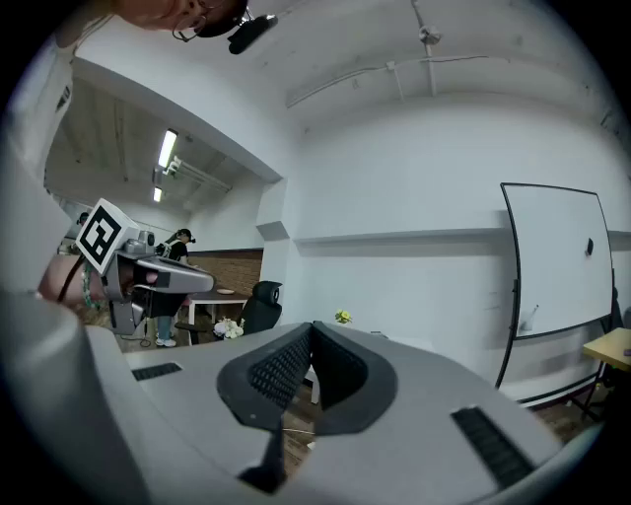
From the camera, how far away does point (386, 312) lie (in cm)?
103.0

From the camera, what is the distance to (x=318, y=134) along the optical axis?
5.424 ft

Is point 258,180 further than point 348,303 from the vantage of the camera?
Yes

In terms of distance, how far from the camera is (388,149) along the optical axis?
3.651 feet

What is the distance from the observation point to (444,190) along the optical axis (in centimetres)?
82.5

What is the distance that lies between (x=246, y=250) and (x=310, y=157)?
5.002ft

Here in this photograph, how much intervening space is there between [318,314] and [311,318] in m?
0.100

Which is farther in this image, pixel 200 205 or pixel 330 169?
pixel 200 205

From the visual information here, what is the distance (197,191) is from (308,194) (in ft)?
13.234

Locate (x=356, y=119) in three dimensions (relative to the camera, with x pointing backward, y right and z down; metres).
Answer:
(-1.387, 0.464, -1.535)

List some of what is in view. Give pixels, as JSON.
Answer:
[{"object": "whiteboard", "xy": [552, 260]}]

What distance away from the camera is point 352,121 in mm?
1412

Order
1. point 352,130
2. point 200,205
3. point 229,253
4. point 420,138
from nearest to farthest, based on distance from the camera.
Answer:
1. point 420,138
2. point 352,130
3. point 229,253
4. point 200,205

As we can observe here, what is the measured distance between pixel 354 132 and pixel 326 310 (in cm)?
186.2

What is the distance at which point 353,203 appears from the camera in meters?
1.192

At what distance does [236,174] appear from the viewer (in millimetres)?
2791

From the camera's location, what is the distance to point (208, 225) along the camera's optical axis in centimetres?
311.1

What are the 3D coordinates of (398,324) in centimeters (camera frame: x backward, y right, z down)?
(-96.2, 61.0, 55.6)
